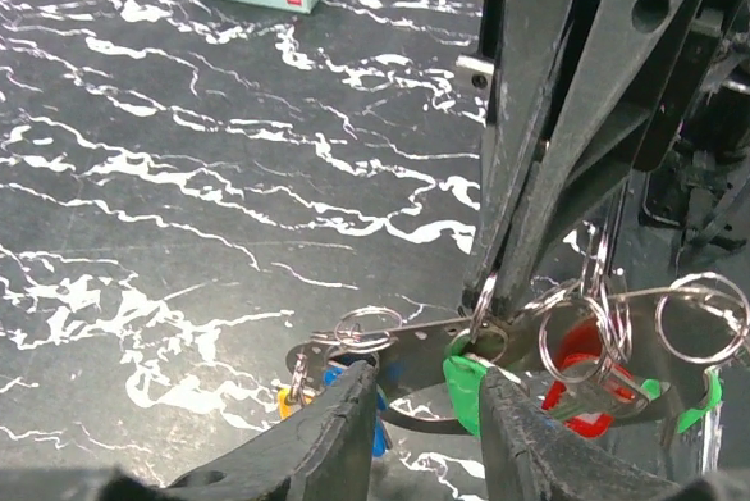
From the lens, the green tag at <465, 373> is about 15.4cm away.
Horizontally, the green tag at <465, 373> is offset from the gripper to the right.
